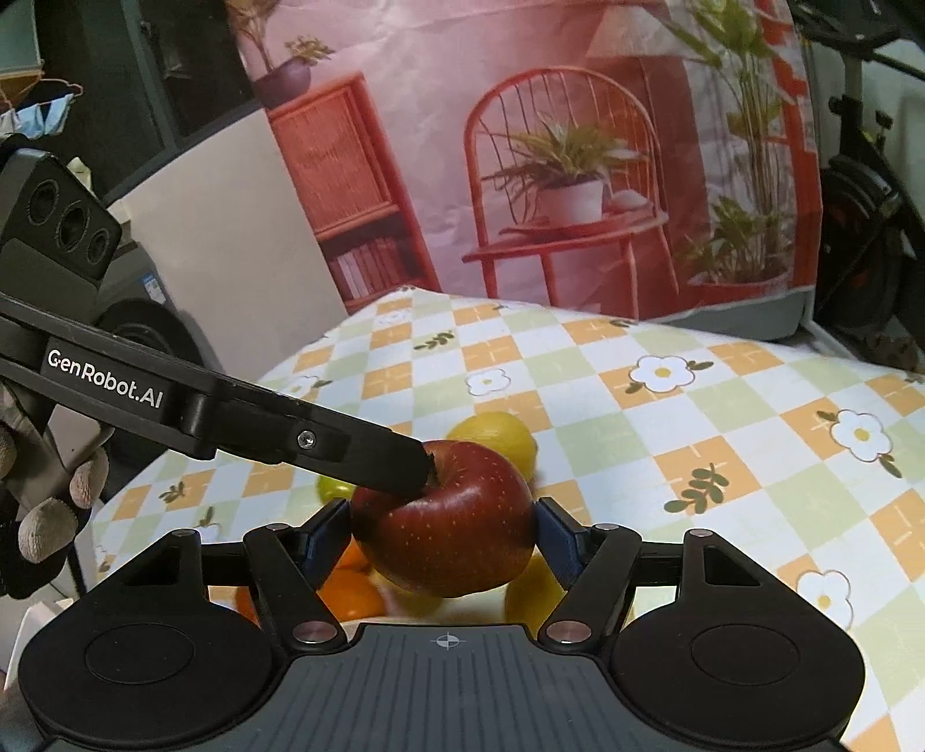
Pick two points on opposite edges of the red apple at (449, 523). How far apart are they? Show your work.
Real size ≈ 5.6 cm
Endpoints: (379, 571), (521, 475)
Size in the image = √((521 − 379)² + (571 − 475)²) = 171 px
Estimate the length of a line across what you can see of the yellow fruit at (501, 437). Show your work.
Real size ≈ 4.8 cm
Endpoints: (466, 419), (536, 456)
Size in the image = √((536 − 466)² + (456 − 419)²) = 79 px
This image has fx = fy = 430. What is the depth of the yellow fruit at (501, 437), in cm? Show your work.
Distance from the camera = focal length × real size ÷ size in the image = 430 × 4.8 ÷ 79 = 26.1 cm
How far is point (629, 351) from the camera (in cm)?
36.3
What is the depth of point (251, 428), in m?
0.098
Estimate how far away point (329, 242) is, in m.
0.814
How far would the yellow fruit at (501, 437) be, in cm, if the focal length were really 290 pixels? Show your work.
Distance from the camera = focal length × real size ÷ size in the image = 290 × 4.8 ÷ 79 = 17.6 cm
